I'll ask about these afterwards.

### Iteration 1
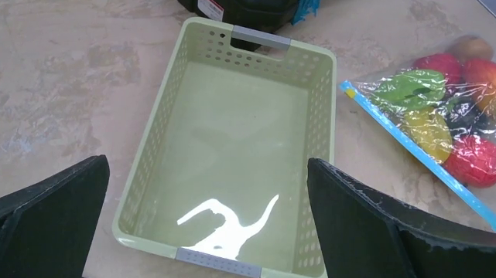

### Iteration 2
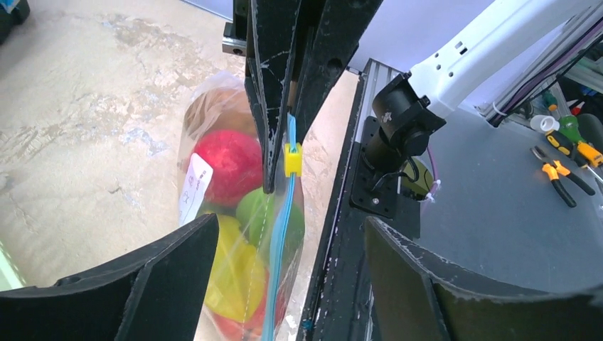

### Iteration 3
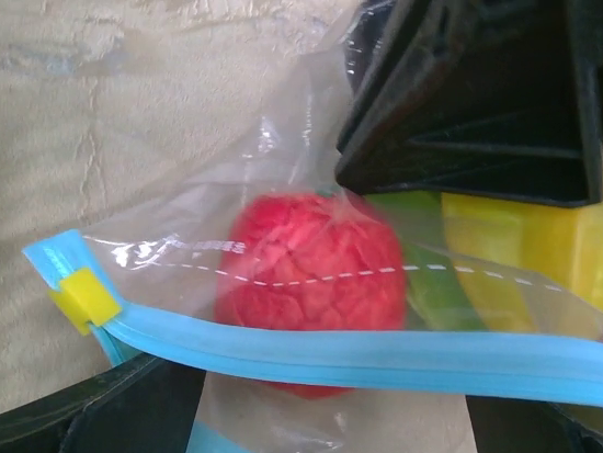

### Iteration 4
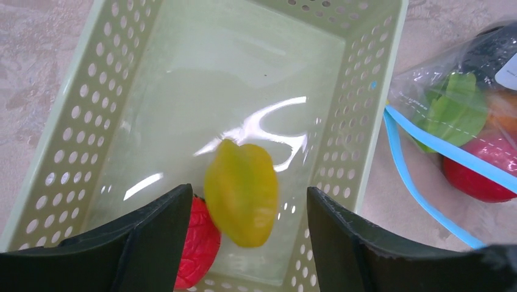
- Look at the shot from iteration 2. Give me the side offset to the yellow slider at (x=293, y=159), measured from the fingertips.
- Right by 0.1 centimeters
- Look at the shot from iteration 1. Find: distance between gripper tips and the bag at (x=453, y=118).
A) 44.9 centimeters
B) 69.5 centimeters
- A)
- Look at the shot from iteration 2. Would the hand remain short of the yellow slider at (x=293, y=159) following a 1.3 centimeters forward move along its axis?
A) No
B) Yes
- B)
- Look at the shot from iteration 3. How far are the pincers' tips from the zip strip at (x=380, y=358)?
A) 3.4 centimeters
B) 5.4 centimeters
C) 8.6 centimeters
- B)
